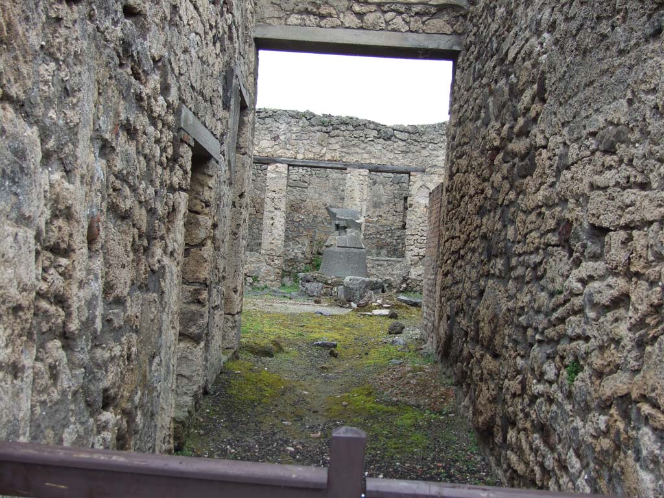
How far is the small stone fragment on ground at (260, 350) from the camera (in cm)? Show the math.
Opposite edges: (241, 347), (275, 351)
Real size ≈ 38.4 cm
Size in the image = √((275 - 241)² + (351 - 347)²) = 34 px
Focal length ≈ 550 px
Depth = focal length × real size / size in the image = 550 × 38.4 / 34 = 621.2 cm
